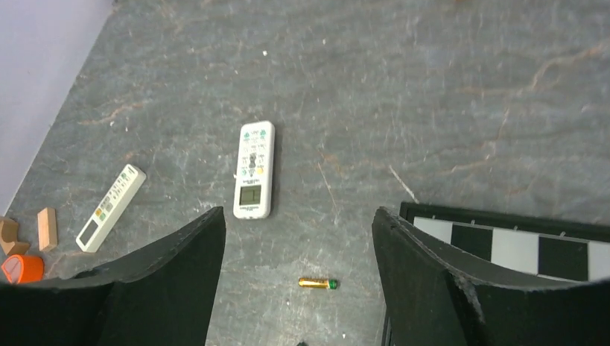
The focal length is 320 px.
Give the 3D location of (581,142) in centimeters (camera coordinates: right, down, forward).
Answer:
(27.1, -3.0, 31.6)

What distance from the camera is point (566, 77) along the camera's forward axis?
34.0cm

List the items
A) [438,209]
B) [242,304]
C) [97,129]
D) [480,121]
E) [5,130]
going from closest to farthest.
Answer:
[438,209] < [480,121] < [242,304] < [97,129] < [5,130]

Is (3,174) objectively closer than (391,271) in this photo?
No

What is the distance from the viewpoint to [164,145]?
1.722 feet

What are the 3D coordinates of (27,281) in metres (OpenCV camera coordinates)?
(-0.453, 0.177, 0.515)

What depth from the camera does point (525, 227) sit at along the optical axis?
0.961 ft

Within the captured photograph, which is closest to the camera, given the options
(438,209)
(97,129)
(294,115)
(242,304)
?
(438,209)

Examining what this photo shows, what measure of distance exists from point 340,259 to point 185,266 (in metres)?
0.288

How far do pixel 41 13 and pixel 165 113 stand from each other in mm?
418

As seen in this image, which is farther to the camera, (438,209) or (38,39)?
(38,39)

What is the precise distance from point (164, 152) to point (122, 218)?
12.4 cm

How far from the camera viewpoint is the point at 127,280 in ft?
0.219

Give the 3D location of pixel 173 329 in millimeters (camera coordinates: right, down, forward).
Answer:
(-36, 43, 88)

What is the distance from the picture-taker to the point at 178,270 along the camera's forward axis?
0.091 metres

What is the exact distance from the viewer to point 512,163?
1.090ft

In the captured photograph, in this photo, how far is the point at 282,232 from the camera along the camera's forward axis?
401 mm

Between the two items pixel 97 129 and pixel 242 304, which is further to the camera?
pixel 97 129

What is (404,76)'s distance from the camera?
0.407 metres

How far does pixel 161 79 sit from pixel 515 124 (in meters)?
0.554

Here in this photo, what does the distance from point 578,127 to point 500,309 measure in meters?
0.365

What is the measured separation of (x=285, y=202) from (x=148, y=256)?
325 millimetres

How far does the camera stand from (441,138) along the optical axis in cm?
36.6
